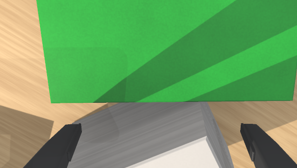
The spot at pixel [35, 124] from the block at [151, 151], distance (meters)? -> My estimate is 0.100 m.
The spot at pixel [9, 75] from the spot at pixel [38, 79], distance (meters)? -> My estimate is 0.016 m.
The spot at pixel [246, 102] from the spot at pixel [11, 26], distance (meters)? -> My estimate is 0.135 m.
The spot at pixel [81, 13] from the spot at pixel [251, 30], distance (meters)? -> My estimate is 0.068 m.
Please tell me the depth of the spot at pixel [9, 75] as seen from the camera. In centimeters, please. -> About 20.1 cm.
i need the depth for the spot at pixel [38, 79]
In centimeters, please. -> 20.1 cm from the camera.
